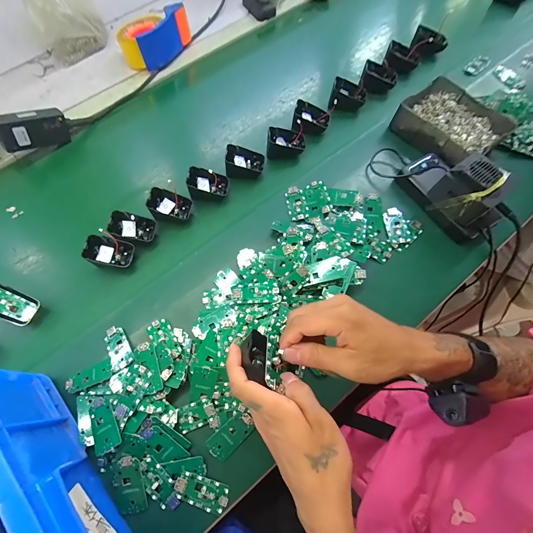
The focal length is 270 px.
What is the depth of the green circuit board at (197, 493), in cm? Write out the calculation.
Edges: (174, 481), (228, 503)
True size ≈ 6.8 cm
Size in pixels = √((228 − 174)² + (503 − 481)²) = 58 px
Depth = focal length × true size / size in pixels = 270 × 6.8 / 58 = 31.7 cm
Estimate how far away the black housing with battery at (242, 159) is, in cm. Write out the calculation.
Edges: (225, 161), (264, 161)
True size ≈ 6.9 cm
Size in pixels = 264 − 225 = 39 px
Depth = focal length × true size / size in pixels = 270 × 6.9 / 39 = 47.8 cm
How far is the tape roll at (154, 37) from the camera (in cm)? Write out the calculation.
Edges: (122, 52), (189, 25)
True size ≈ 16.0 cm
Size in pixels = √((189 − 122)² + (52 − 25)²) = 72 px
Depth = focal length × true size / size in pixels = 270 × 16.0 / 72 = 60.0 cm
